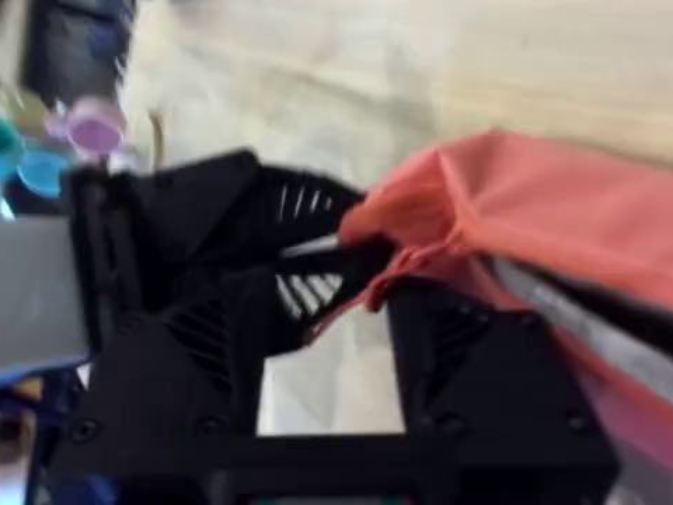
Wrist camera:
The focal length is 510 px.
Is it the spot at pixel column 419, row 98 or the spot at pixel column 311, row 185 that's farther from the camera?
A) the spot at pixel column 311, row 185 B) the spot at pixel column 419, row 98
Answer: B
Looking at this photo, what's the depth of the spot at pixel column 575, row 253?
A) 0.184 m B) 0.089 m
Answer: A
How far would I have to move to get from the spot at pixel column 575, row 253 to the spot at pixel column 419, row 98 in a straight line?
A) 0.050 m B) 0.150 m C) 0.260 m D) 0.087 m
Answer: B
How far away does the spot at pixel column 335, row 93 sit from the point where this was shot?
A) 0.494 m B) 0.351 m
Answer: B
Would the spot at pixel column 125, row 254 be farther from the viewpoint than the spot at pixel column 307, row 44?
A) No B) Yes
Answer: A
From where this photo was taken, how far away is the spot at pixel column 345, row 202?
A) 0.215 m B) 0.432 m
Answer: A
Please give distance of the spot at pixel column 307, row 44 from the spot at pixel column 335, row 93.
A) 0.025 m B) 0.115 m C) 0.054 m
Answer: C
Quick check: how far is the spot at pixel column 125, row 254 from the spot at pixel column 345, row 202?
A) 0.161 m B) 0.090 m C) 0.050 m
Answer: B
